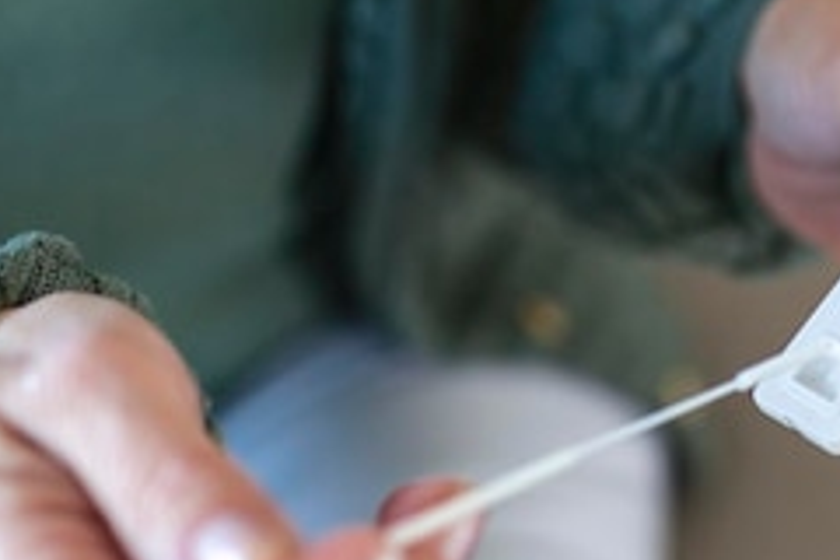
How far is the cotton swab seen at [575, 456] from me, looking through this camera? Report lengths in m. 0.529 meters
